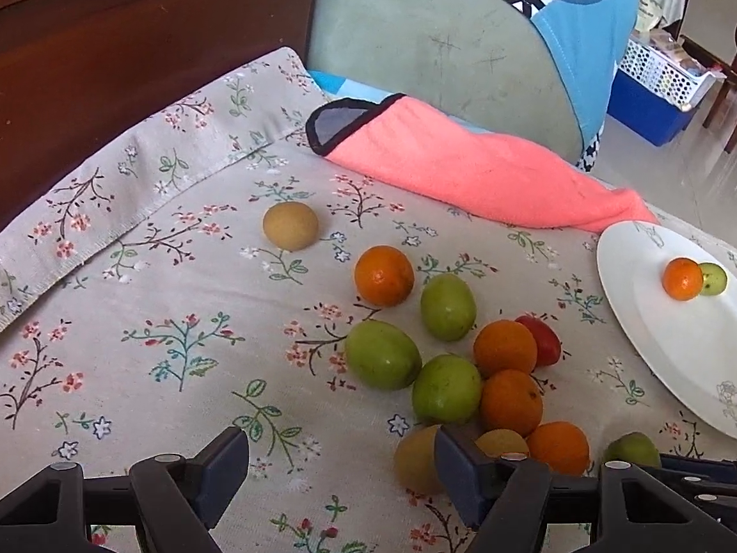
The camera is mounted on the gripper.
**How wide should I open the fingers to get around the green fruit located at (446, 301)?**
Approximately 2.8cm.

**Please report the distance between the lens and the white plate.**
Approximately 26.9cm.

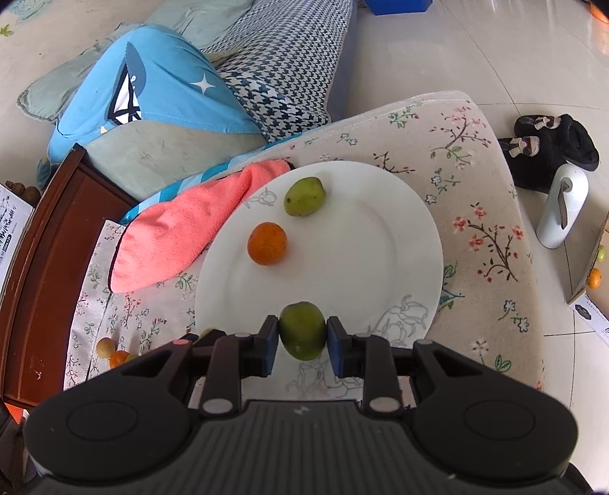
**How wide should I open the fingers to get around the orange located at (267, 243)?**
Approximately 3.1cm.

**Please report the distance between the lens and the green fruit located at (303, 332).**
Approximately 12.9cm.

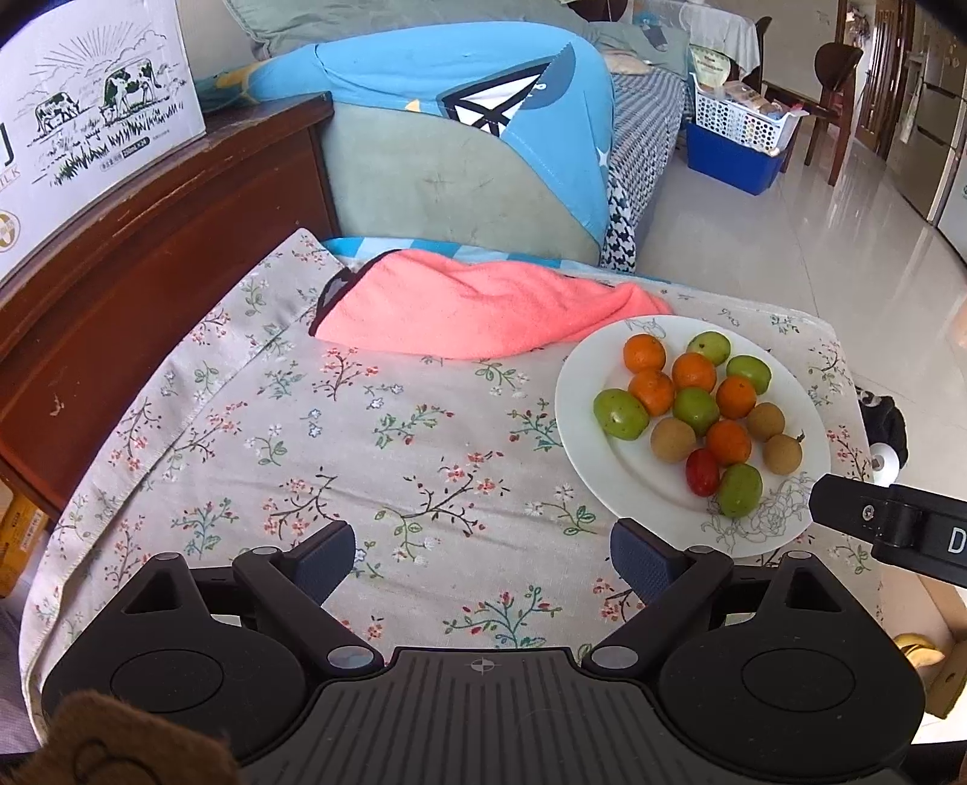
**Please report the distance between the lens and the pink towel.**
Approximately 34.9cm.

